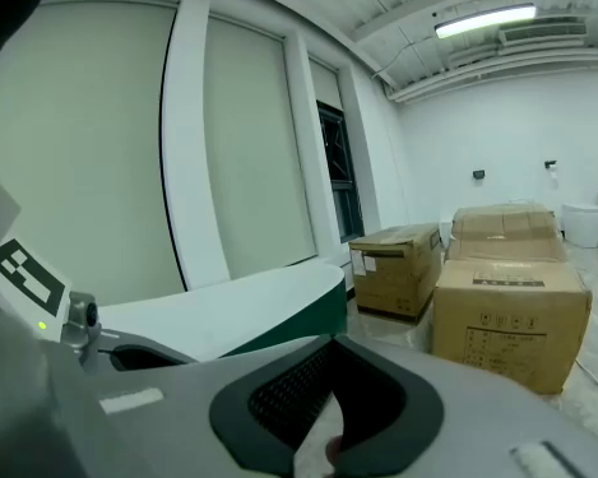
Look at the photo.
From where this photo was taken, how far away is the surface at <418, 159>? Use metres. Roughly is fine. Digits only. 2.45
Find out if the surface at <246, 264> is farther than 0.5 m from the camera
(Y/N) Y.
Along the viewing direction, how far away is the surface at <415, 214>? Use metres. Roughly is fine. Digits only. 2.54
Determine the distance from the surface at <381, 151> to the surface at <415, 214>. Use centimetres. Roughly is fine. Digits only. 115
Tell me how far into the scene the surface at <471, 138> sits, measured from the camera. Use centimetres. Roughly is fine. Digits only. 184
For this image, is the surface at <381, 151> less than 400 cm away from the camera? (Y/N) Y.
